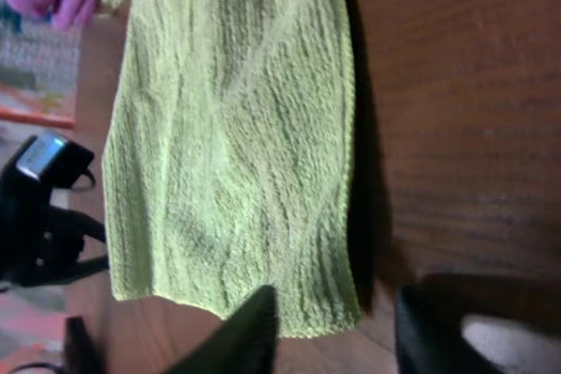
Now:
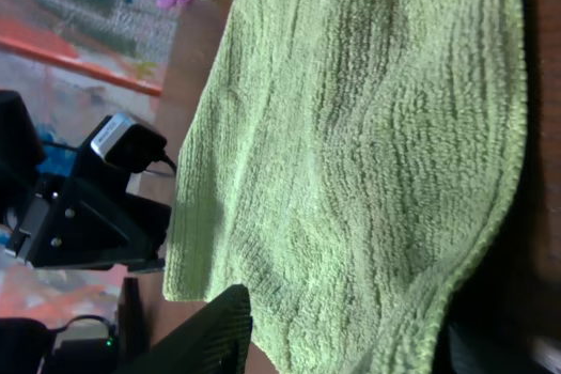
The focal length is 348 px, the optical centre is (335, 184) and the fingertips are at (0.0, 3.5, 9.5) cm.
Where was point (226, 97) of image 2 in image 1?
[139, 99]
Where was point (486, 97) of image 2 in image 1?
[324, 37]
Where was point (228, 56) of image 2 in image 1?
[134, 60]
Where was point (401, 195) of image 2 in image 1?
[282, 125]
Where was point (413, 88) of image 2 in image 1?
[276, 41]
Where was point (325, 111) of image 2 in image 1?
[219, 78]
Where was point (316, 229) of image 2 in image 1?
[232, 179]
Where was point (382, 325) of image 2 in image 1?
[291, 233]
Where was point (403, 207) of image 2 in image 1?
[285, 134]
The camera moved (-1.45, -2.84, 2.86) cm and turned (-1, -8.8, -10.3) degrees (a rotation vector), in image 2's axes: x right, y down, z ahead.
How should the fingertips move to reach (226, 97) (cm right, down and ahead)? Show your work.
In image 1: (139, 99)
Lens distortion: small
With the camera's turn undone = (139, 99) rotated by (1, 8.8, 10.3) degrees = (220, 71)
Shift in y = 71 - 97 = -26 px
Pixels from centre = 71 - 184 = -113 px
Depth = (focal length × move down - pixels from centre × move ahead) / shift = (348 × (-2.84) - (-113) × 2.86) / (-26) = (-988.32 - (-323.18)) / (-26) = -665.14 / (-26) = 25.6 cm
Right of the camera = (x - centre x) × depth / focal length = (226 - 335) × 25.6 / 348 = -8.0 cm
Down from the camera = (y - centre y) × depth / focal length = (97 - 184) × 25.6 / 348 = -6.4 cm
Offset = (right, down, depth) - fingertips = (-8.0, -6.4, 25.6) - (0.0, 3.5, 9.5) = (-8.0, -9.9, 16.1) cm
Between the fingers? no
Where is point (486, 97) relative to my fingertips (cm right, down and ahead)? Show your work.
In image 1: (324, 37)
Lens distortion: small
With the camera's turn undone = (324, 37) rotated by (1, 8.8, 10.3) degrees = (405, 33)
Shift in x = 405 - 486 = -81 px
Pixels from centre = 405 - 335 = 70 px
Depth = (focal length × move right - pixels from centre × move ahead) / shift = (348 × (-1.45) - 70 × 2.86) / (-81) = (-504.6 - 200.2) / (-81) = -704.8 / (-81) = 8.7 cm
Right of the camera = (x - centre x) × depth / focal length = (486 - 335) × 8.7 / 348 = 3.8 cm
Down from the camera = (y - centre y) × depth / focal length = (97 - 184) × 8.7 / 348 = -2.2 cm
Offset = (right, down, depth) - fingertips = (3.8, -2.2, 8.7) - (0.0, 3.5, 9.5) = (3.8, -5.7, -0.8) cm
Between the fingers? no
